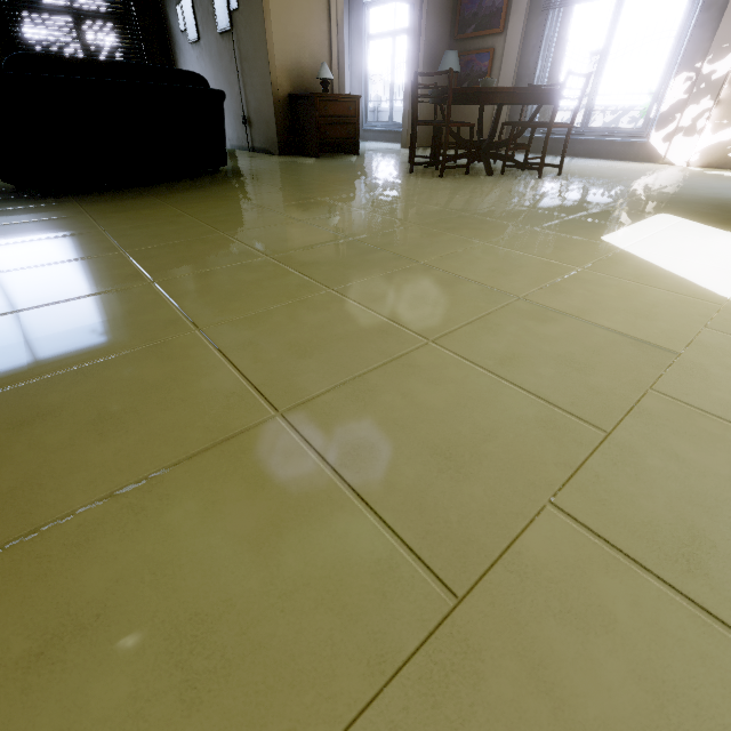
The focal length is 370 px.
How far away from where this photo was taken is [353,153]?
239 inches

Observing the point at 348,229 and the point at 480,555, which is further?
the point at 348,229

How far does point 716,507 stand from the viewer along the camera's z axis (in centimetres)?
62

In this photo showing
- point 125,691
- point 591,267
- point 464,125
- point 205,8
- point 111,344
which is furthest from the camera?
point 205,8

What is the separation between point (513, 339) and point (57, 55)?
3.64 m

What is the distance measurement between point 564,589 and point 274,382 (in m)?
0.70

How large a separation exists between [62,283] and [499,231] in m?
2.12

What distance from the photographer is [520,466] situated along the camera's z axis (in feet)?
2.28

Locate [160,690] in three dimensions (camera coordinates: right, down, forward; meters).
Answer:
(-0.24, 0.37, 0.42)

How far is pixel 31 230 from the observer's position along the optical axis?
205cm

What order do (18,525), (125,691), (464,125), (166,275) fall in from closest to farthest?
(125,691) < (18,525) < (166,275) < (464,125)

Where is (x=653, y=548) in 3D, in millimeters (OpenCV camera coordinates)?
(445, 283, 564)

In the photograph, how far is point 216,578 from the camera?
0.52 m

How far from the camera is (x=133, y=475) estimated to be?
670mm

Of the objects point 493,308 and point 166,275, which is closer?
point 493,308

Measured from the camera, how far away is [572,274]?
1.54 meters

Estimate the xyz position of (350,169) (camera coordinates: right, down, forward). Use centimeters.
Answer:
(-19, -238, 445)

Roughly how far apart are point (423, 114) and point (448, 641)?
28.6ft

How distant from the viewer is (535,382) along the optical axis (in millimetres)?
917

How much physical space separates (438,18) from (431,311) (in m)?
8.14

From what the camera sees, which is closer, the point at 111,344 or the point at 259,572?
the point at 259,572

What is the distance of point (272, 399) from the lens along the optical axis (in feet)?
2.80

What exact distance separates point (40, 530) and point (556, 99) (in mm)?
4742
